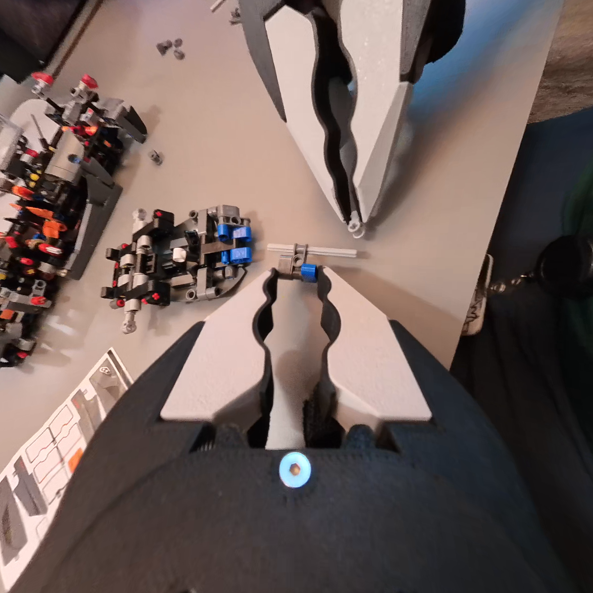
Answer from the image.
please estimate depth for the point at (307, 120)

0.131 meters.

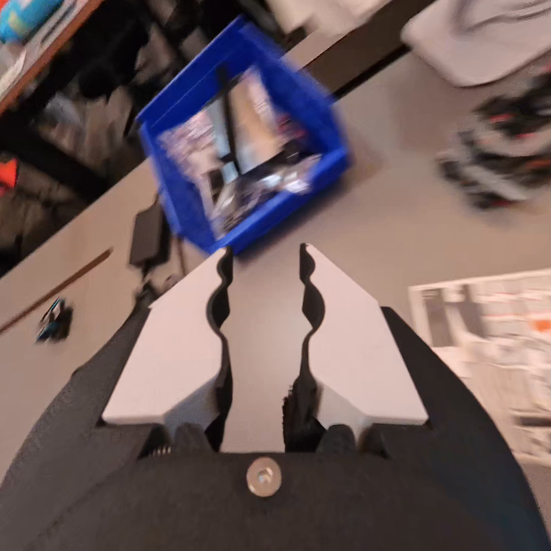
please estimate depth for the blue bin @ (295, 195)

0.339 meters.

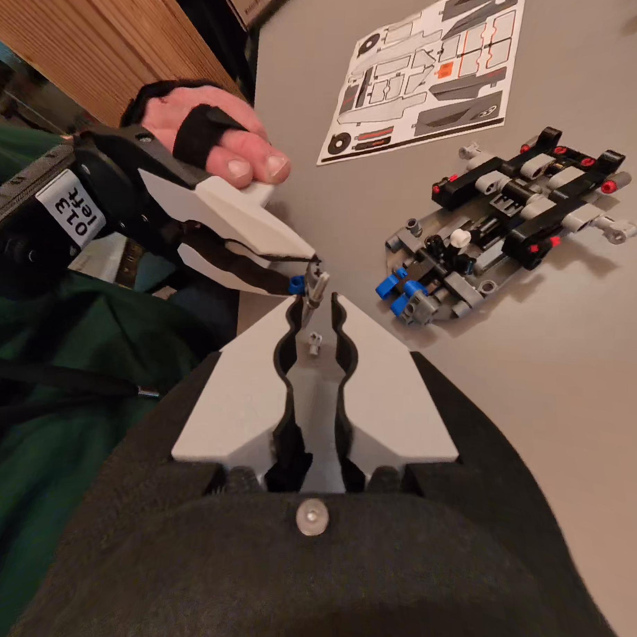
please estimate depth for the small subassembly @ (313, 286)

0.144 meters.

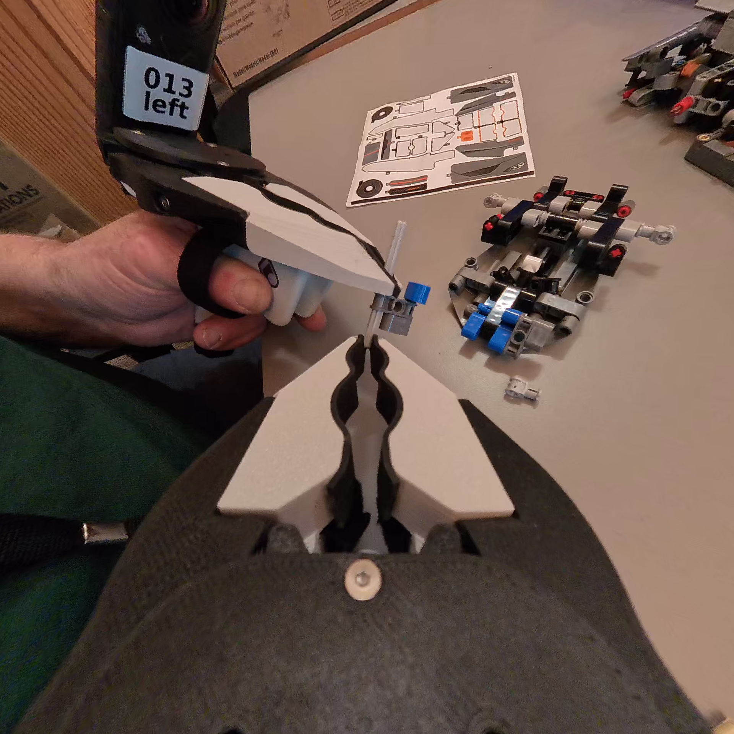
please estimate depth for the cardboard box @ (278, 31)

0.420 meters.

